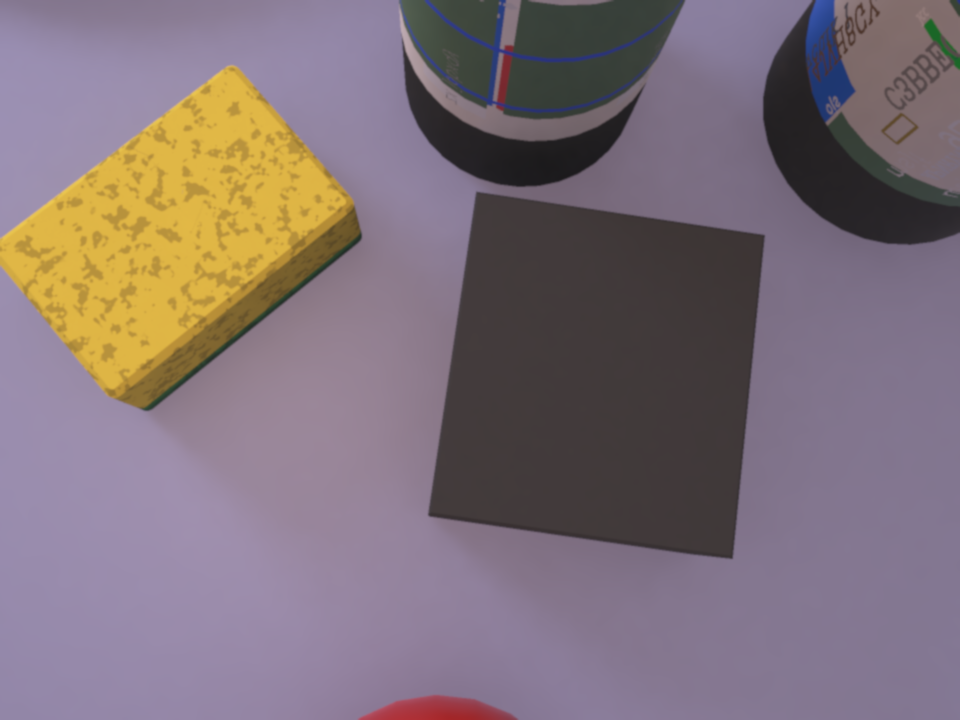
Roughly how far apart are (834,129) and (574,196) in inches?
3.18

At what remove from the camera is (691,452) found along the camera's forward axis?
0.272 meters

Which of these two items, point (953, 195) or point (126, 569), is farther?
point (126, 569)

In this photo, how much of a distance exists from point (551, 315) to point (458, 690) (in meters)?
0.115

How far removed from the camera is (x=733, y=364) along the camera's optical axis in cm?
27.6

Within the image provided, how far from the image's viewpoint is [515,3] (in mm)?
216

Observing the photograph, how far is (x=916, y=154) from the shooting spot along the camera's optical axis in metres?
0.270

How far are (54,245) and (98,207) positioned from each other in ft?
0.052

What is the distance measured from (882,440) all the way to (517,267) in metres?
0.133

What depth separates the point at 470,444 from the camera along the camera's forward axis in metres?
0.270

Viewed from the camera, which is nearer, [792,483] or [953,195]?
[953,195]

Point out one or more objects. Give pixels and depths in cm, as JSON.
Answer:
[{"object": "box", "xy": [600, 377], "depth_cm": 27.4}]

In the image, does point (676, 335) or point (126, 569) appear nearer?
point (676, 335)

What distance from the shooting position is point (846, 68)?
27.2 centimetres

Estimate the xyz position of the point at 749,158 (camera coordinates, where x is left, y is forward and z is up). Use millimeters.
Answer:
(-88, 332, 66)

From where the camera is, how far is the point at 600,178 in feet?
1.080

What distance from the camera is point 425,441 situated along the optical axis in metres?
0.313

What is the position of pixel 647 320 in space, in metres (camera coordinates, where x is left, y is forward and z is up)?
(-0.045, 0.277, 0.011)
